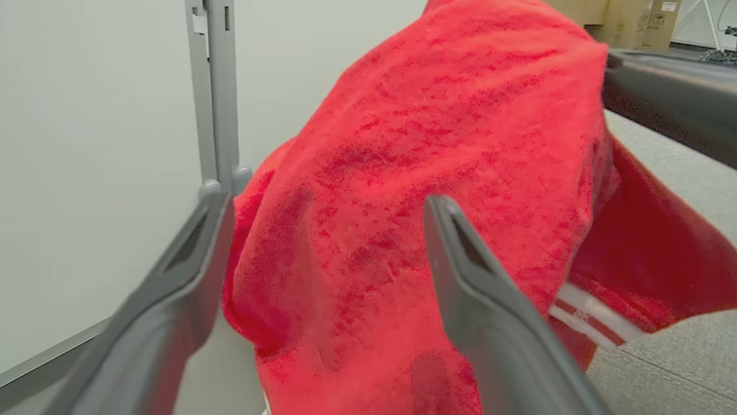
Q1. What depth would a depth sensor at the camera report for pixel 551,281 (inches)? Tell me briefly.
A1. Pixel 551,281 appears at a camera distance of 5.1 in.

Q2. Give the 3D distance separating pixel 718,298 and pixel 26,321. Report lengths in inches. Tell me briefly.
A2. The Euclidean distance from pixel 718,298 to pixel 26,321 measures 27.5 in.

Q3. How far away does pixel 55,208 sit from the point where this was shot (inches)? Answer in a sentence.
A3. From the viewpoint of this photo, pixel 55,208 is 21.9 in away.

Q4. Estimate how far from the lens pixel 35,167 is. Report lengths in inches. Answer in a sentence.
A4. From where the picture was taken, pixel 35,167 is about 20.5 in away.

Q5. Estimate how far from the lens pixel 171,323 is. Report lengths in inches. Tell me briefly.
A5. From the lens, pixel 171,323 is about 2.9 in away.

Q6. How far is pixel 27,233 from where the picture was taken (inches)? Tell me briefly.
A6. The scene depth at pixel 27,233 is 21.2 in.

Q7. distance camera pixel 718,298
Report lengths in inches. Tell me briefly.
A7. Looking through the camera, pixel 718,298 is about 6.2 in away.

